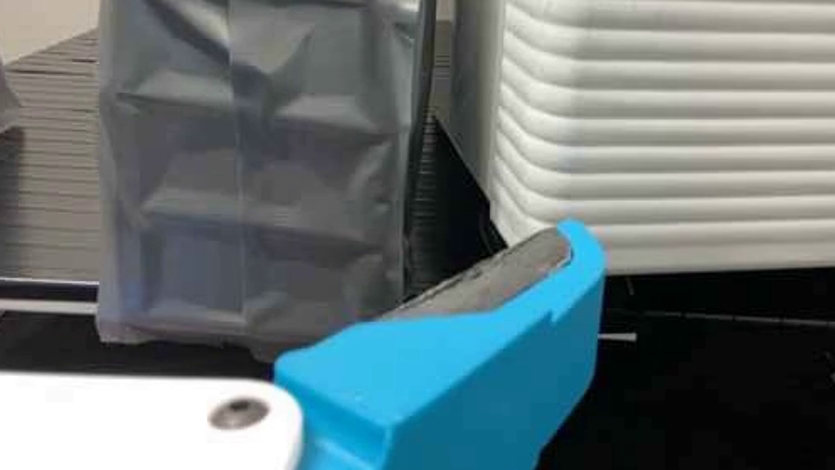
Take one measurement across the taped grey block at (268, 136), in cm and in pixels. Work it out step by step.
Physical size ≈ 8.9 cm
Opposite edges: (99, 119), (416, 151)
Size in pixels = √((416 - 99)² + (151 - 119)²) = 319 px
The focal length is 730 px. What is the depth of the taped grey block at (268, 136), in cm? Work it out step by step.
Depth = focal length · physical size / size in pixels = 730 · 8.9 / 319 = 20.4 cm
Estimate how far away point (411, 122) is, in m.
0.21
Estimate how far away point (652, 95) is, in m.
0.19
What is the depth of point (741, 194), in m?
0.20
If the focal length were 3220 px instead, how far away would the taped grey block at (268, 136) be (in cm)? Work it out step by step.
Depth = focal length · physical size / size in pixels = 3220 · 8.9 / 319 = 89.8 cm
